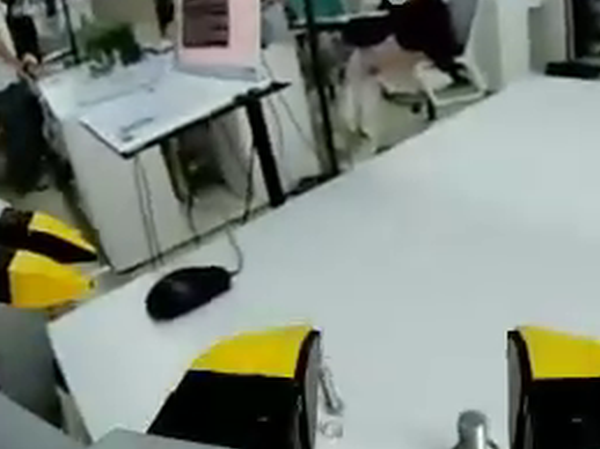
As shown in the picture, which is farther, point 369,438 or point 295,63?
point 295,63

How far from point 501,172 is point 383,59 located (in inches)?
74.28

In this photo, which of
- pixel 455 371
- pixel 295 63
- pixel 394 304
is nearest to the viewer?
pixel 455 371

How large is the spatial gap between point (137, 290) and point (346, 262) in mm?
273

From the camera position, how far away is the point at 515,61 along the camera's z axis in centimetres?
323.3

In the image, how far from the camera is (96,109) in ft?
2.898

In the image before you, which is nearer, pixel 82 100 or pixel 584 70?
pixel 82 100

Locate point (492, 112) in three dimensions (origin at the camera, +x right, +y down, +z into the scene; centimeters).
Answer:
(38.9, -22.3, 92.0)

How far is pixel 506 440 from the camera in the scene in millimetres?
314

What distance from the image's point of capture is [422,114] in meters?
2.544

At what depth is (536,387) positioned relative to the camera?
8.5cm

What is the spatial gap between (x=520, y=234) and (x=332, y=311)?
0.782 feet

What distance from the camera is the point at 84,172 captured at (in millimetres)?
2056

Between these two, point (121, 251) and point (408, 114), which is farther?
point (408, 114)

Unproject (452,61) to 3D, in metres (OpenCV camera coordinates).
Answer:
(0.750, -0.800, 2.233)

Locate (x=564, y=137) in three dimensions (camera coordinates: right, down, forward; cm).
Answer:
(44.7, -13.6, 73.6)

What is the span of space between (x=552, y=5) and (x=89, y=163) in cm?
347.7

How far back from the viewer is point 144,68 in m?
2.611

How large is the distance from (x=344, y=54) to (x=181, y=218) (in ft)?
4.095

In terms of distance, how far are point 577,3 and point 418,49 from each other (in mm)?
2188

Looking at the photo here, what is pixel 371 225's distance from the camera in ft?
2.112

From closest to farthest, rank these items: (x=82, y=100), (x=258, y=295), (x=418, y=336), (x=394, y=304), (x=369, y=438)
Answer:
(x=369, y=438) → (x=418, y=336) → (x=394, y=304) → (x=258, y=295) → (x=82, y=100)

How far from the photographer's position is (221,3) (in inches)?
30.32
